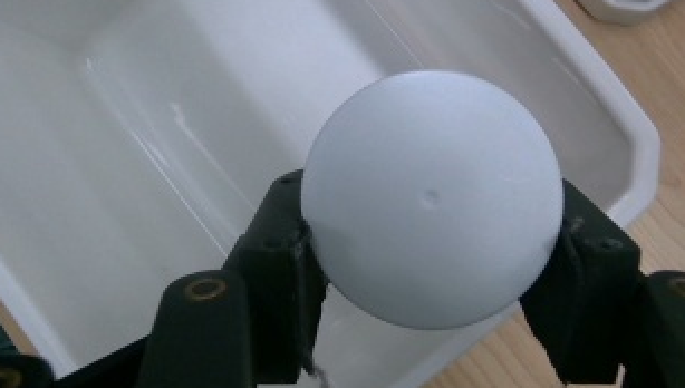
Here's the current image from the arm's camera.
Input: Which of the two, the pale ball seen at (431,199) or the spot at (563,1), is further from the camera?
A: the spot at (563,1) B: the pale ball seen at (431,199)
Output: A
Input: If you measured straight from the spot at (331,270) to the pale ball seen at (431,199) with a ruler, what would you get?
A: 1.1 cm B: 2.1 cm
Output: B
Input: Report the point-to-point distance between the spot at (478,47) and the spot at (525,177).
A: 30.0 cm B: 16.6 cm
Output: B
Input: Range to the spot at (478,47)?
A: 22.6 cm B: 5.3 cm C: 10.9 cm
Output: A
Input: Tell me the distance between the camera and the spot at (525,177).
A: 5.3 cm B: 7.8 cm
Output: B
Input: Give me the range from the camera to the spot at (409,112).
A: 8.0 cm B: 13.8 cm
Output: A
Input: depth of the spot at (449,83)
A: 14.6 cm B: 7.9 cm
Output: B
